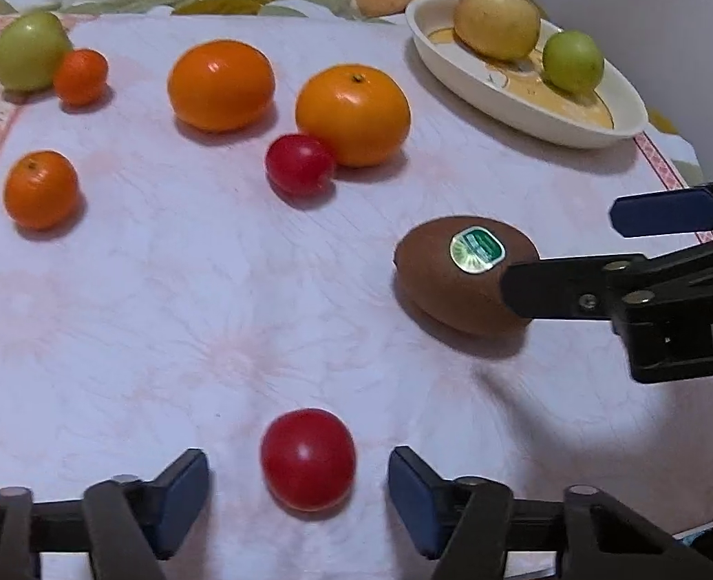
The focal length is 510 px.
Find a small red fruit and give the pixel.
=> [308, 459]
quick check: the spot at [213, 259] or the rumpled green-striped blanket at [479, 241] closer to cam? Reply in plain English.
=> No rumpled green-striped blanket in view, so I can't say.
